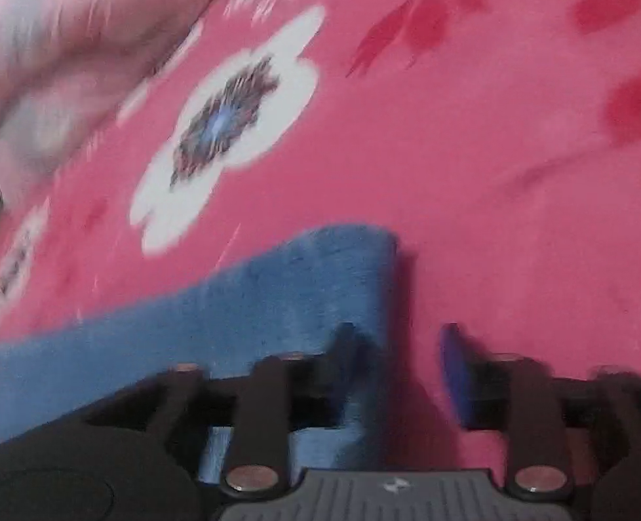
Distance of the spot at pixel [200, 54] from camera < 100 cm? Answer yes or no.
Answer: yes
What is the Euclidean distance between the spot at pixel [216, 73] and the spot at pixel [213, 0]? Measure in centimeters. Number only.
Answer: 36.2
Depth check: which is nearer the camera, the spot at pixel [213, 0] or the spot at pixel [558, 167]?
Answer: spot at pixel [558, 167]
